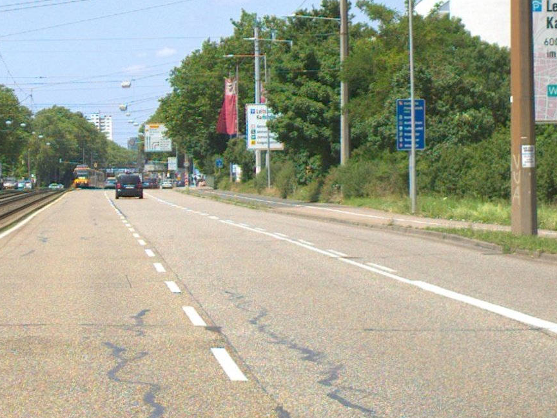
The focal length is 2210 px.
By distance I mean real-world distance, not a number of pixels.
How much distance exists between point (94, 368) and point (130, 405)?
265cm

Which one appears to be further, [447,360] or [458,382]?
[447,360]

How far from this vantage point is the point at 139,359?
17764mm

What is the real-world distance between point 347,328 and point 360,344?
1782 millimetres

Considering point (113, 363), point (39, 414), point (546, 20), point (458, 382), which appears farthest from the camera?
point (546, 20)

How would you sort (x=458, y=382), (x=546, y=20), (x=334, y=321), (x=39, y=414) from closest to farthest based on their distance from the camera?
(x=39, y=414)
(x=458, y=382)
(x=334, y=321)
(x=546, y=20)

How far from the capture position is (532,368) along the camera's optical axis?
17.2 meters

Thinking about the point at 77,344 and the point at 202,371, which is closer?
the point at 202,371

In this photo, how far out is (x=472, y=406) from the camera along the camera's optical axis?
1445 centimetres

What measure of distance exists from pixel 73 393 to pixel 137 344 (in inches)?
168

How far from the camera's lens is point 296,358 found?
18.2 meters

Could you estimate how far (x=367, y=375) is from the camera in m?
16.7

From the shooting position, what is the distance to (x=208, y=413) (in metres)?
13.9

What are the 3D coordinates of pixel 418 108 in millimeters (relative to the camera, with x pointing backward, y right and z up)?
(-80259, 5043, 3616)

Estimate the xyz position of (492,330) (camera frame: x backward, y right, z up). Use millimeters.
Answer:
(-21126, 2022, -1147)

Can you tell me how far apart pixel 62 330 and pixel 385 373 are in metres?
4.97

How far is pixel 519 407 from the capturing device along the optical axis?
14.4m

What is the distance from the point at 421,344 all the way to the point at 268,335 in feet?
5.09

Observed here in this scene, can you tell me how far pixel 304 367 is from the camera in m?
17.3

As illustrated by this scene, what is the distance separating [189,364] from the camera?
17.4 meters

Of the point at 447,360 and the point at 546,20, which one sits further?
the point at 546,20

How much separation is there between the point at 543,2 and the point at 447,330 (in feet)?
78.0

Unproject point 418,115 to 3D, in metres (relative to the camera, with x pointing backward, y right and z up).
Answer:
(-80.25, 5.06, 3.37)
